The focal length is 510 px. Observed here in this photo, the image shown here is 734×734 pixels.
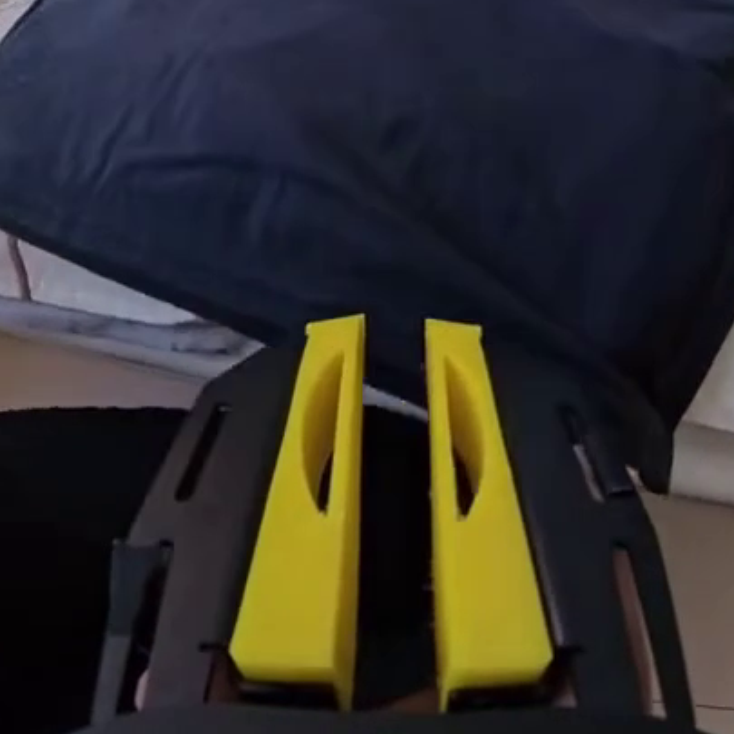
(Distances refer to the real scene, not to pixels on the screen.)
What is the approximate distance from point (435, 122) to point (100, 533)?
12.05 inches

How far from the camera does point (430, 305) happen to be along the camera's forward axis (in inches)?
8.91

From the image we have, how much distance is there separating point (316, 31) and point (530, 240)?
199 millimetres

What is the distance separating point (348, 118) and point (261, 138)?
0.163ft

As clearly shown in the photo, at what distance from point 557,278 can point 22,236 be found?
355 mm

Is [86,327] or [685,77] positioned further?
[86,327]

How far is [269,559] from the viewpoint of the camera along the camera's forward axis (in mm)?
70

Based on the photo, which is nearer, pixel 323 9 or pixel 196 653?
pixel 196 653

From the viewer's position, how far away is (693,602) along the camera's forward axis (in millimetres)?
664

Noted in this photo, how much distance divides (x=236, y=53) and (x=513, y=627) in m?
0.357

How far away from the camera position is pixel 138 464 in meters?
0.306

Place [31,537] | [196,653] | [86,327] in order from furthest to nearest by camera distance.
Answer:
[86,327]
[31,537]
[196,653]

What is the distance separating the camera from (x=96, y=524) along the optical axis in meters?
0.282

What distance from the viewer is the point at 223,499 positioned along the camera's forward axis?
7.9 centimetres

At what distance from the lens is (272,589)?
0.218 ft

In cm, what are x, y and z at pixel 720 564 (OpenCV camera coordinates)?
(58.2, 32.3, 67.3)

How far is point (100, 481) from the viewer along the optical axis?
11.68 inches

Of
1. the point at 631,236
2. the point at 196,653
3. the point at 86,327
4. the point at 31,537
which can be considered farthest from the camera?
the point at 86,327

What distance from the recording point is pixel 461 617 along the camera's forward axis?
0.063m

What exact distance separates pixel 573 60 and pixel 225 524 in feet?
0.947

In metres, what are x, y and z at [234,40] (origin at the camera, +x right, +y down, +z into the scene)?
(-0.093, -0.222, 0.303)

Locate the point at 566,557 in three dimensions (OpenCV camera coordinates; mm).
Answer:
(29, 28, 68)

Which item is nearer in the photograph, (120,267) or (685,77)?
(685,77)
